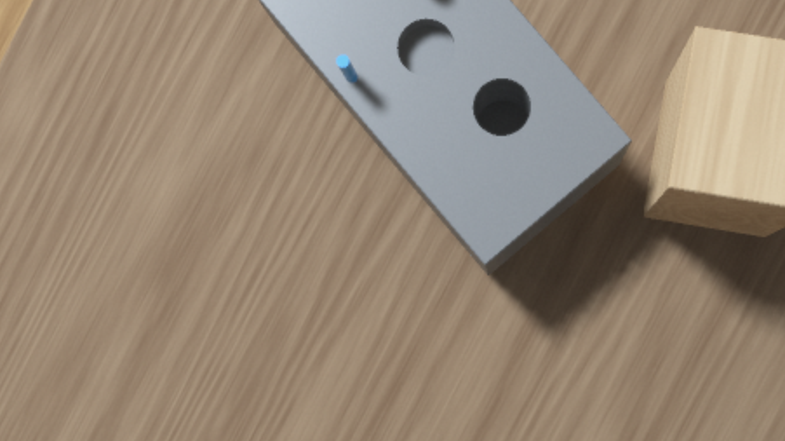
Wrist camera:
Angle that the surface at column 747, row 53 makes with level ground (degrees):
0
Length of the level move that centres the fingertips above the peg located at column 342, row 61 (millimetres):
164
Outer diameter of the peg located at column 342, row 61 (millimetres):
5
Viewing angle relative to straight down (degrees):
9
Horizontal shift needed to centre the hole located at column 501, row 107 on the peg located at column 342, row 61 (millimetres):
65
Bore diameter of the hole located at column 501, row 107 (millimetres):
25
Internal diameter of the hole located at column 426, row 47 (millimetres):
25
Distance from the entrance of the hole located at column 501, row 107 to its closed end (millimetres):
41
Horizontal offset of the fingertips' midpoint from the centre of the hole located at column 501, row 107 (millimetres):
143
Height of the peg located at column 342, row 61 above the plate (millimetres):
25
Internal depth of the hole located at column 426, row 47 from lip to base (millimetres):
10
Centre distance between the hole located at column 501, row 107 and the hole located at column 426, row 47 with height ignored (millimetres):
41
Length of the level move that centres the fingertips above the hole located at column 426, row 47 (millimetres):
169
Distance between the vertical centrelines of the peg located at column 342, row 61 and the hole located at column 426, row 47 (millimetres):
34
